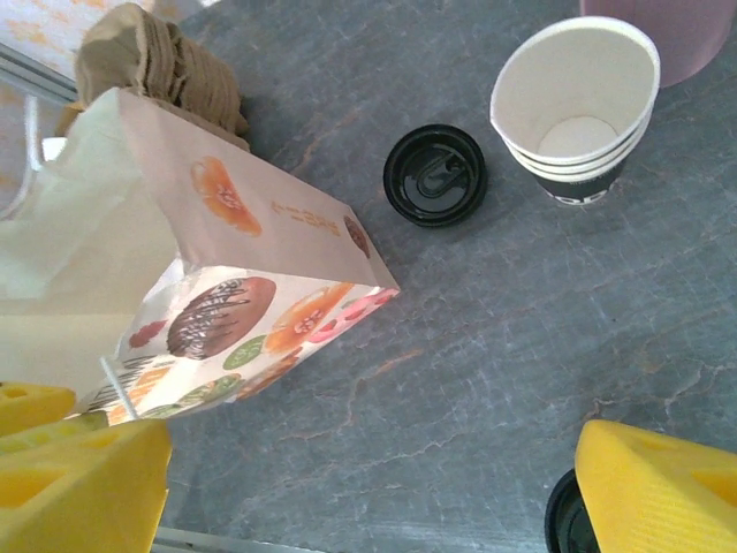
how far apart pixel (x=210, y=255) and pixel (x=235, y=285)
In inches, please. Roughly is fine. ~1 in.
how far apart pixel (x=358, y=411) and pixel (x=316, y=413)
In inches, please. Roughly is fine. ~2 in.
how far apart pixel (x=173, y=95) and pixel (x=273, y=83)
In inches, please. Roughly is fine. ~6 in.
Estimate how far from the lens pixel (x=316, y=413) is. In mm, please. ~470 mm.
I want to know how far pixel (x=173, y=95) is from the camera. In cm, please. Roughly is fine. ~45 cm.
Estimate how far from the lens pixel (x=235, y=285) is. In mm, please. ~241 mm.
